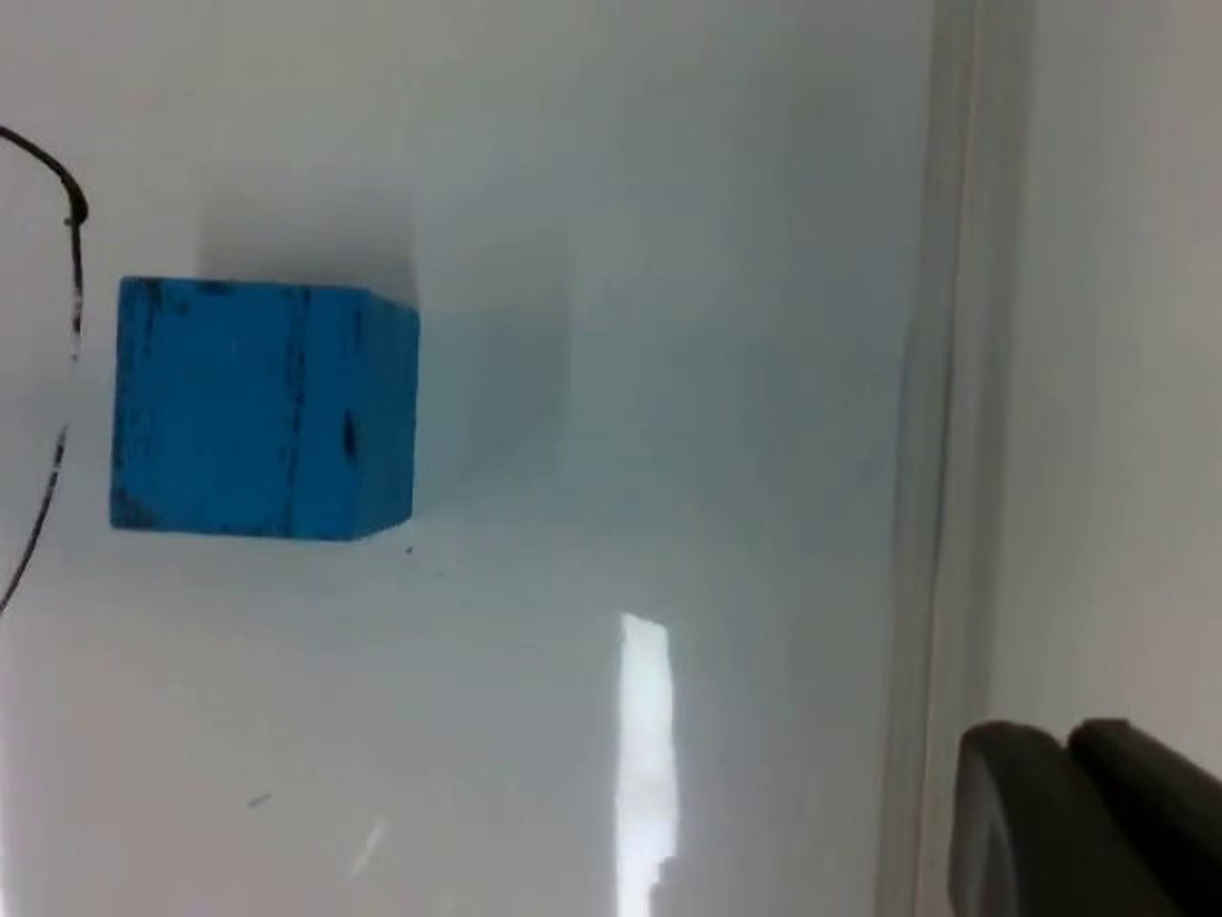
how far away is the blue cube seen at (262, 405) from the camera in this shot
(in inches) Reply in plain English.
Along the camera's viewing axis, the blue cube seen at (262, 405) is 9.1 in out.
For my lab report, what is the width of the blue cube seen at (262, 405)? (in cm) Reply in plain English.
The breadth of the blue cube seen at (262, 405) is about 6.5 cm.
